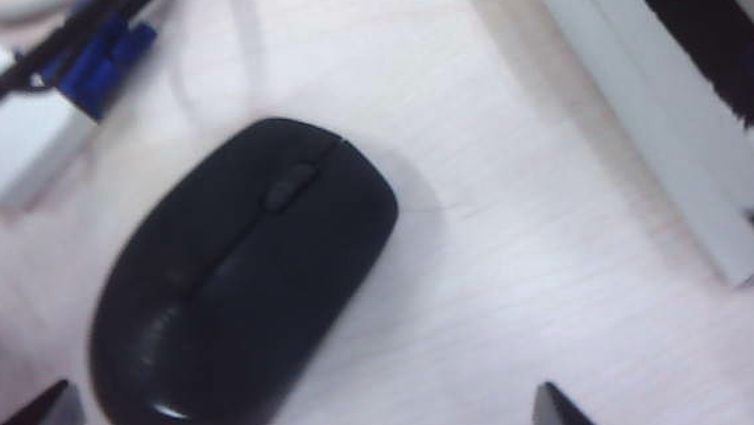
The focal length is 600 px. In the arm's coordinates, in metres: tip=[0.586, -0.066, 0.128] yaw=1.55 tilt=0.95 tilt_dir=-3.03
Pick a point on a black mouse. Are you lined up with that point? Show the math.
Black mouse: at (226, 288)
Spot straight below the gripper: (377, 409)
Offset right in the image ≈ -0.034 m
Offset up in the image ≈ 0.026 m
Image right, in the arm's axes = (cos(yaw), sin(yaw)) = (cos(1.55), sin(1.55)) = (0.021, 1.000)
Image up, in the arm's axes = (-sin(yaw), cos(yaw)) = (-1.000, 0.021)
Move = offset right × image right + offset up × image up = -0.034 × (0.021, 1.000) + 0.026 × (-1.000, 0.021) = (-0.027, -0.033) m
Goal = tip + move = (0.586, -0.066) + (-0.027, -0.033) = (0.559, -0.099) m
Distance to move = √((-0.027)² + (-0.033)²) = 0.043 m
Lined up (within 0.02 m)? 0.043 ≥ 0.02, so no
